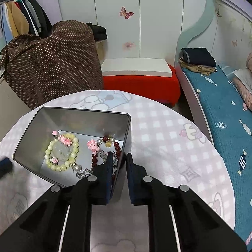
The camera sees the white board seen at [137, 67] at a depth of 37.2 inches.
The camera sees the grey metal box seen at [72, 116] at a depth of 6.1 inches.
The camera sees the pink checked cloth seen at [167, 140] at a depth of 7.3 inches.
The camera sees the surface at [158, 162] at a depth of 6.5 inches.
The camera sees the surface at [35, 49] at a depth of 13.5 inches.
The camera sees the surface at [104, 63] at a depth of 40.3 inches.
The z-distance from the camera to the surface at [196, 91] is 27.9 inches.
